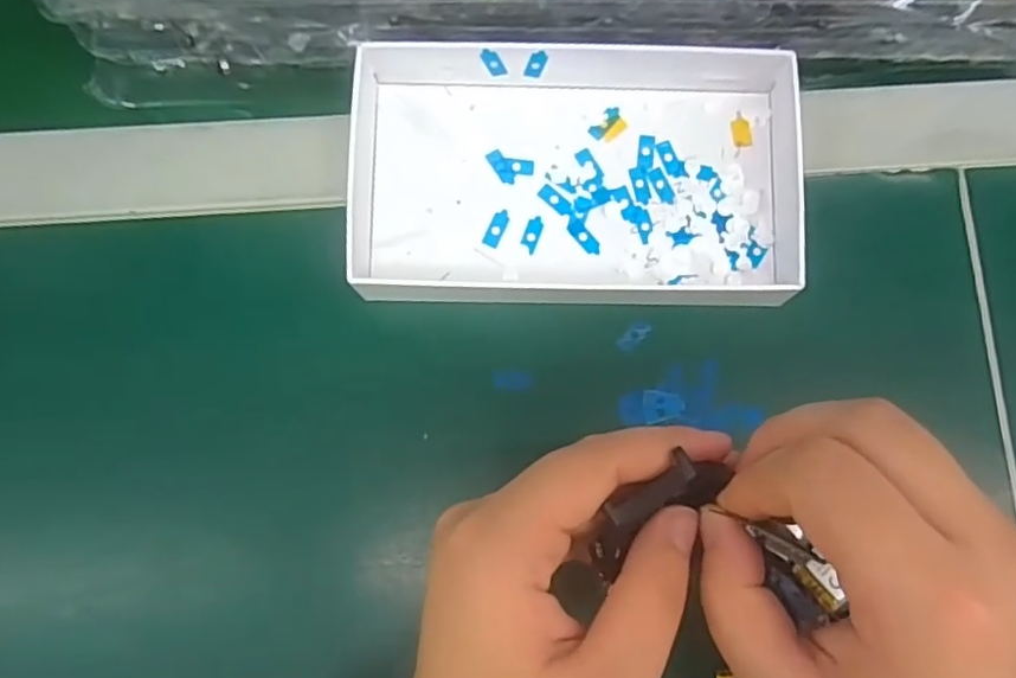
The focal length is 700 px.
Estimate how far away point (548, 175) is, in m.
0.271
